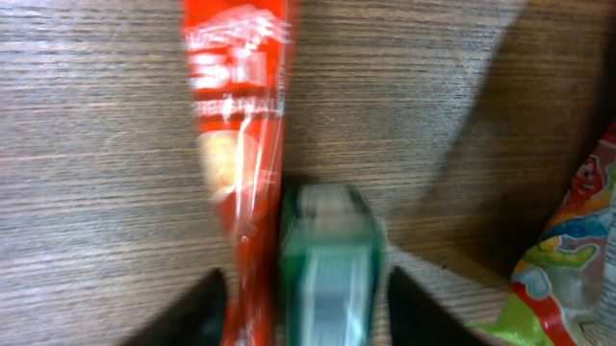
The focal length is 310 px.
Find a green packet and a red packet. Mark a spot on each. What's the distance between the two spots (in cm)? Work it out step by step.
Green packet: at (332, 231), depth ≈ 8.7 cm
Red packet: at (238, 30), depth ≈ 7.1 cm
Difference across the image ≈ 5.4 cm
Depth difference = 8.7 - 7.1 = 1.6 cm
Total distance = √(difference across the image² + depth difference²) = √(5.4² + 1.6²) = 5.6 cm
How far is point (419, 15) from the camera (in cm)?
10.2
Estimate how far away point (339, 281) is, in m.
0.089
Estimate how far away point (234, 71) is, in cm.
7.3
